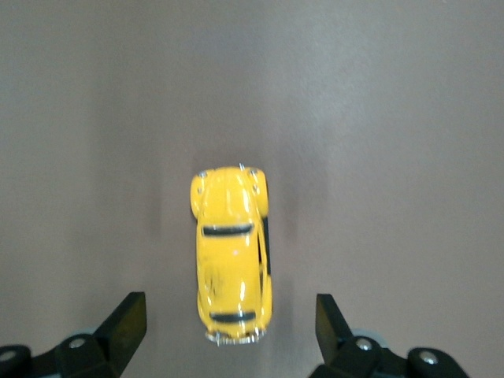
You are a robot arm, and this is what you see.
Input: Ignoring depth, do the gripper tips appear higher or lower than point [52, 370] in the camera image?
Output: Higher
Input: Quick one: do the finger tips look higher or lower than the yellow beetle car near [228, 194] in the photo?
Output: Lower
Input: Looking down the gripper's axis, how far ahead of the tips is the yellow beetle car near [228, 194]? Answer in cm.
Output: 1.5
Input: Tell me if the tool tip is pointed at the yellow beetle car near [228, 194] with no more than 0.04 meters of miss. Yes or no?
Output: No
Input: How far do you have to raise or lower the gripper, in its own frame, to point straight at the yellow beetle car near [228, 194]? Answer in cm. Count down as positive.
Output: -5.6
